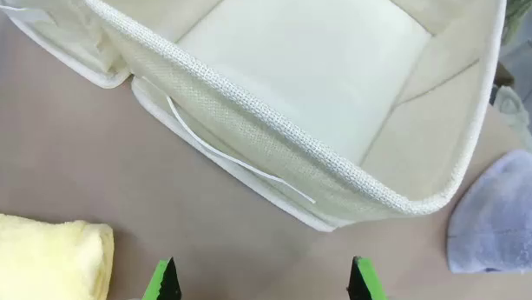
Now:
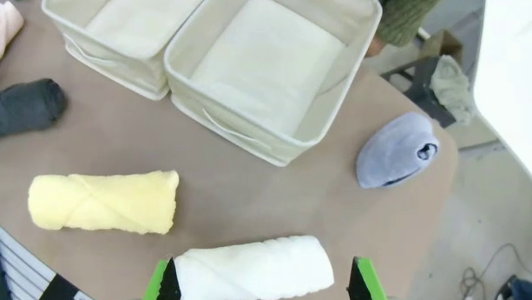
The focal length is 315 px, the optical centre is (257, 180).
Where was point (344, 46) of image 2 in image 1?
[430, 36]
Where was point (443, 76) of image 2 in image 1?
[503, 111]
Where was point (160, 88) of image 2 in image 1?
[112, 64]
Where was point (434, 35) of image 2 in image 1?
hidden
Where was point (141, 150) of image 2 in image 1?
[71, 176]
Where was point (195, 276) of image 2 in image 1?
out of view
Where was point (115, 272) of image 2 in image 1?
out of view
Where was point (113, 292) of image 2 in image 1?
out of view
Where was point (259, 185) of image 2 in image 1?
[280, 265]
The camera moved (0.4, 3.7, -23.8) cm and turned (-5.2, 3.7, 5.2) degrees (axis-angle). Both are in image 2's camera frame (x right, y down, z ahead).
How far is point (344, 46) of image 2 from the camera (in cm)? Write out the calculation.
Match in image 1: (430, 36)
Lens distortion: too large to triangulate
Depth ≈ 53.8 cm
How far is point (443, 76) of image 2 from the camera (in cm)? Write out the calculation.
Match in image 1: (503, 111)
Lens distortion: too large to triangulate
Depth ≈ 112.1 cm
